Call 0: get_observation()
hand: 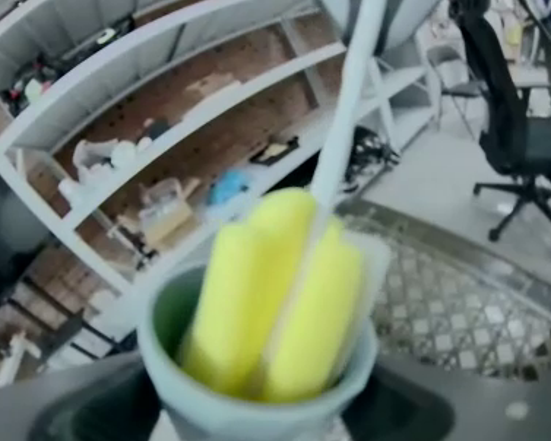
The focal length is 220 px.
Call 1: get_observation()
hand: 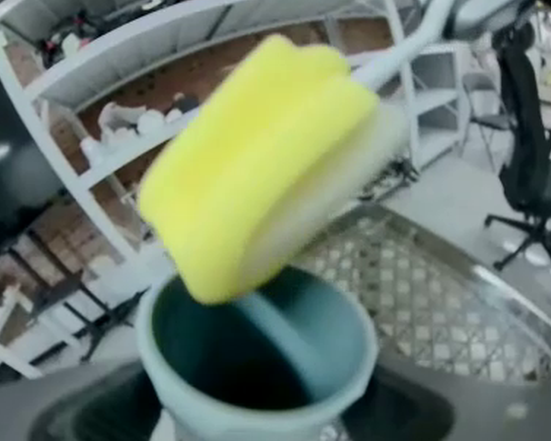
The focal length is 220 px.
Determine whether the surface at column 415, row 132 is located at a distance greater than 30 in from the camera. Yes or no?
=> Yes.
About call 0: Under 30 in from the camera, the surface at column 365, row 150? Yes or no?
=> No.
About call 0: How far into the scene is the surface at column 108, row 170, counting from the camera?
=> 28.8 in.
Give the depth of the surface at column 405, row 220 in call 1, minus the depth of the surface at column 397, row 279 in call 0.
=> 4.4 in.
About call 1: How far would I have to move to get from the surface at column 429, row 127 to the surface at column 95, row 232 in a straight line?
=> 127.0 in.
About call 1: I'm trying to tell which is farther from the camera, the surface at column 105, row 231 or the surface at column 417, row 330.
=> The surface at column 105, row 231.
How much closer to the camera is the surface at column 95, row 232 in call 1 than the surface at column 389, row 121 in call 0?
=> 9.7 in.
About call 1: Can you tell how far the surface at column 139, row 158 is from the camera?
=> 49.2 in.
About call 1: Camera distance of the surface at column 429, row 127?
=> 83.0 in.
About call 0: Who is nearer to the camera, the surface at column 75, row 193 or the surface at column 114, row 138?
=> The surface at column 75, row 193.
